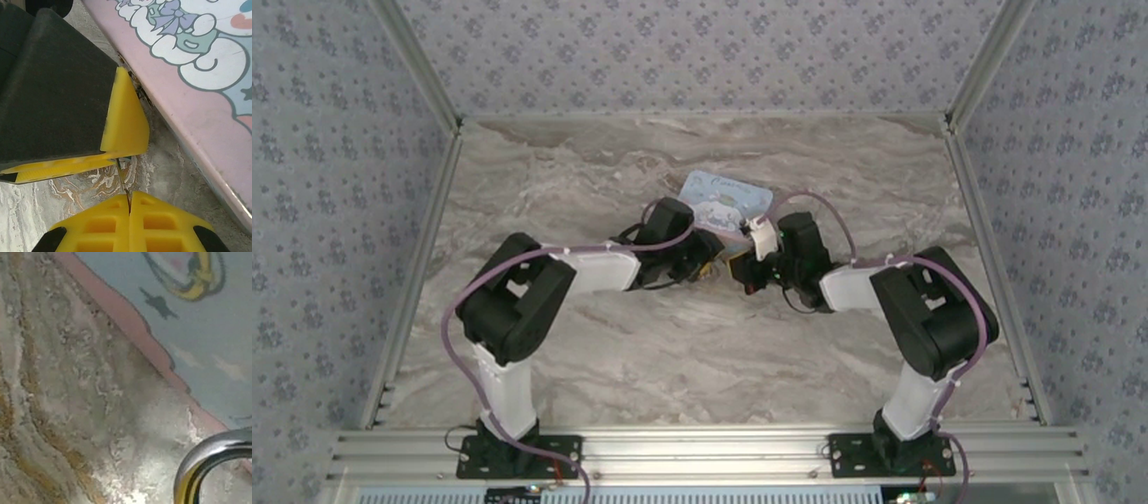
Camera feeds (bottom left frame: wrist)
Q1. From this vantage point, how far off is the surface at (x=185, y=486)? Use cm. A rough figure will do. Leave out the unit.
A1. 8

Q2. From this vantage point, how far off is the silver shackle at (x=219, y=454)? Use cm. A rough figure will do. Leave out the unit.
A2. 8

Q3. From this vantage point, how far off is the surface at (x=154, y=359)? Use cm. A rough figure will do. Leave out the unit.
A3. 10

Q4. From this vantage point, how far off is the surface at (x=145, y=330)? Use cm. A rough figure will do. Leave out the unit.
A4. 9

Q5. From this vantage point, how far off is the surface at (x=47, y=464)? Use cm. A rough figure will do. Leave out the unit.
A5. 10

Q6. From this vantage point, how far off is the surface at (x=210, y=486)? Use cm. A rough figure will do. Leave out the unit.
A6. 13

